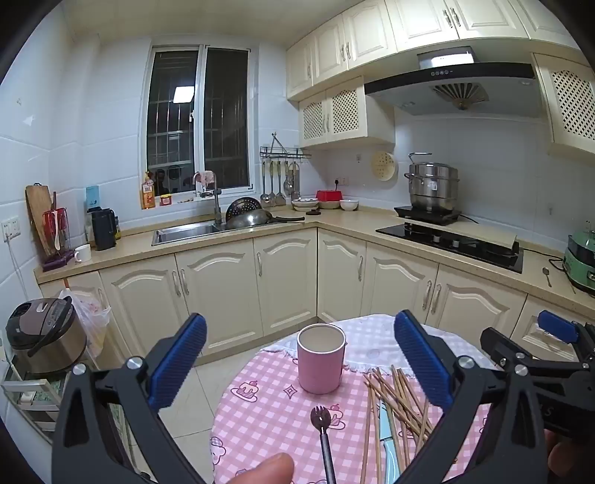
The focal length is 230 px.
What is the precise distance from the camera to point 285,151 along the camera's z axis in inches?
70.73

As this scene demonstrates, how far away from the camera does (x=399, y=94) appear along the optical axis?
2.989 feet

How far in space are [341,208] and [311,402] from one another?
68.08 inches

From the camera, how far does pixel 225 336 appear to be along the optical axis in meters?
1.267

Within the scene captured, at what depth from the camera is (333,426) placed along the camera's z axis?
0.931 ft

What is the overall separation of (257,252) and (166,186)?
915 millimetres

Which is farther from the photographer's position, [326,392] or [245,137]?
[245,137]

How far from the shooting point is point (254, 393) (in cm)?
35.3

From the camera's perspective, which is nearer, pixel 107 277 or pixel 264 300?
pixel 107 277

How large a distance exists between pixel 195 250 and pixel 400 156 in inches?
56.66

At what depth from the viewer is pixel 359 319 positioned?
56.8 cm

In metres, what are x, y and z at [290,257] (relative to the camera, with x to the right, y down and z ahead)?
(-0.056, 0.048, 1.389)

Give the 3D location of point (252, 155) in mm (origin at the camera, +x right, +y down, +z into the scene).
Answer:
(-383, -760, 1725)

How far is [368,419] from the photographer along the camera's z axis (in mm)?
287

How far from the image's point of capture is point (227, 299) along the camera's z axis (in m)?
1.216

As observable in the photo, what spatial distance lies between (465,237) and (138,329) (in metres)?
1.663

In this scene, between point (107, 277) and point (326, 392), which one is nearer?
point (326, 392)
